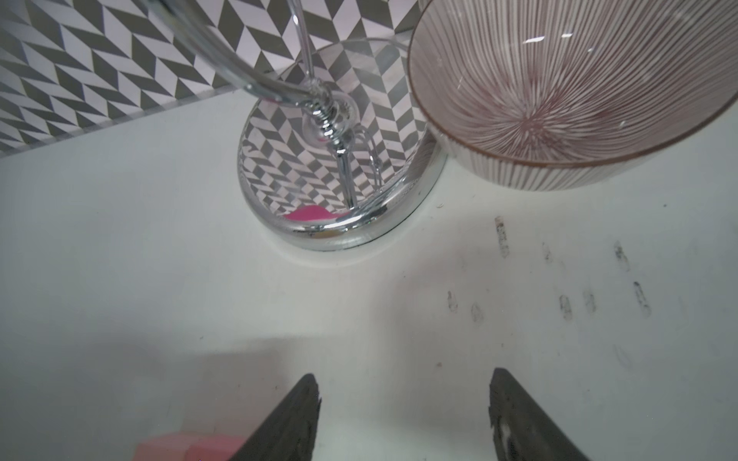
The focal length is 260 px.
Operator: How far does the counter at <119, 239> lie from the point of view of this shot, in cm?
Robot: 21.7 centimeters
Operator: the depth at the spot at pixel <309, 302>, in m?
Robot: 0.154 meters
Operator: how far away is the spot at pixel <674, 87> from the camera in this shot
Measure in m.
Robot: 0.107 meters
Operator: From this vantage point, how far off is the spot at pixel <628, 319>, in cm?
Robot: 11.4 centimeters
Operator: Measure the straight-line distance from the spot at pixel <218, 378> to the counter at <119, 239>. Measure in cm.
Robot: 16.4 centimeters
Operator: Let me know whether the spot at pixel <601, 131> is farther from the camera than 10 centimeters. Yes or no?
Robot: Yes
